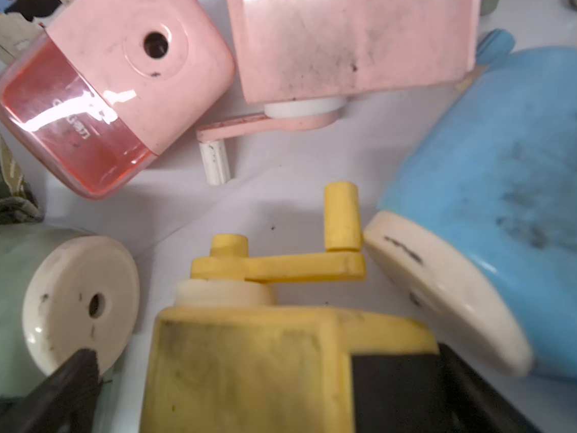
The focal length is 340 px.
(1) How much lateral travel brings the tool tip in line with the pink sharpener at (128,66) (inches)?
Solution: Probably 1.7 in left.
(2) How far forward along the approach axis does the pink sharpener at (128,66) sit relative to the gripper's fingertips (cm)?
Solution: Around 5.6 cm to go.
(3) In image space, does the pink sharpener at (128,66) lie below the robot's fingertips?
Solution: No.
